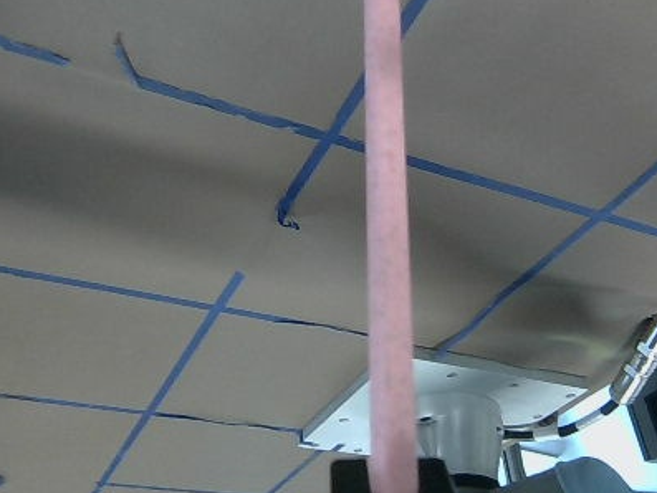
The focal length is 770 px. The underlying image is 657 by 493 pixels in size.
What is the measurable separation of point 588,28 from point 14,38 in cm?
34.4

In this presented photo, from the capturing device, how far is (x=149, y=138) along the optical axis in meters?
0.520

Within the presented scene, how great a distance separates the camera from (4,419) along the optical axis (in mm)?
868

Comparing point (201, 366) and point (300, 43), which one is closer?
point (300, 43)

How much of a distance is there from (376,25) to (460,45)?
12.88 inches

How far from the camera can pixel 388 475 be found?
0.140 metres

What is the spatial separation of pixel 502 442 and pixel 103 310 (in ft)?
1.556

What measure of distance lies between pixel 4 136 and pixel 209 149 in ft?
0.442

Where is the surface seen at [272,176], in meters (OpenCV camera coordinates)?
(-0.041, -0.051, 0.561)

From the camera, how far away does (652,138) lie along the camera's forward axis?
55.5 cm

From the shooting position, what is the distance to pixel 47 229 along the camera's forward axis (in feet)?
1.951

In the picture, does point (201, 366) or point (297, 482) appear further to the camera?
point (297, 482)

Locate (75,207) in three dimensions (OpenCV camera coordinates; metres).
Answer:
(-0.189, -0.029, 0.576)

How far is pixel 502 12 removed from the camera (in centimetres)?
45.4

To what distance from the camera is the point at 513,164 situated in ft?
1.865

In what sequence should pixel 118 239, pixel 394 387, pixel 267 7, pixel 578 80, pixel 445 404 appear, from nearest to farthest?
pixel 394 387 < pixel 267 7 < pixel 578 80 < pixel 118 239 < pixel 445 404

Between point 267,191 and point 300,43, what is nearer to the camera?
point 300,43

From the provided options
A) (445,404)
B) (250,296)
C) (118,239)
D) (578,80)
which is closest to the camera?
(578,80)

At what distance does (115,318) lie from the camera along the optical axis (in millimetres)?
708

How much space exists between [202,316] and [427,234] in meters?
0.228

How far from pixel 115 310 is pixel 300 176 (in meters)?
0.242

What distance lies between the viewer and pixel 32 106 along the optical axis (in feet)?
1.611

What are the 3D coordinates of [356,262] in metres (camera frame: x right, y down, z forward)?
(0.024, 0.013, 0.659)
